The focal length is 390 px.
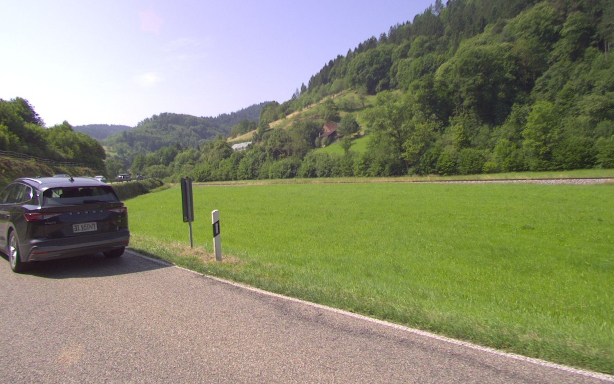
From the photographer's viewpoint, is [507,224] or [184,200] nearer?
[184,200]

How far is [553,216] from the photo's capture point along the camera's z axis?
2256 centimetres

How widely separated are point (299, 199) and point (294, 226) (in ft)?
63.7

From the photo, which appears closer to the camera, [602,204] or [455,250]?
[455,250]

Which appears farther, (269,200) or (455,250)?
(269,200)

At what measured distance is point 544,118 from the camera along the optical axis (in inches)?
3157

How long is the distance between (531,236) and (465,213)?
8097 mm

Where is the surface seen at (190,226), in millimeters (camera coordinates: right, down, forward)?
(-2648, 761, 8769)

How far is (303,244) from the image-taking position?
19.0m

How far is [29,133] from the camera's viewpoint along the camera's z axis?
7145cm

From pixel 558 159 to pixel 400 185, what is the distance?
41546 mm

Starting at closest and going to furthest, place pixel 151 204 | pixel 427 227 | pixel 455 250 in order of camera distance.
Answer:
pixel 151 204 < pixel 455 250 < pixel 427 227

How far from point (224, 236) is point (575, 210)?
21192mm

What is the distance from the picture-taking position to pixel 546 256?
13753mm

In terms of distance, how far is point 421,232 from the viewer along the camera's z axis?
65.7 ft

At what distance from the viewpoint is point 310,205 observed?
37.0m

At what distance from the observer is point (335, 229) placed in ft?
76.3

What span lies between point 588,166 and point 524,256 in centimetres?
7635

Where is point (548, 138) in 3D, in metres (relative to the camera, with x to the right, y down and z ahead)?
(47.92, -10.34, 80.58)

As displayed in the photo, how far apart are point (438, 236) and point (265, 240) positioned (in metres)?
8.51

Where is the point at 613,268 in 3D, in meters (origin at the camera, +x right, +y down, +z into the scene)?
(8.98, 2.18, 12.18)

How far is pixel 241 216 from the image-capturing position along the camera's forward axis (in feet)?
110

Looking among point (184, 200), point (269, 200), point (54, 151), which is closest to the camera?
point (184, 200)
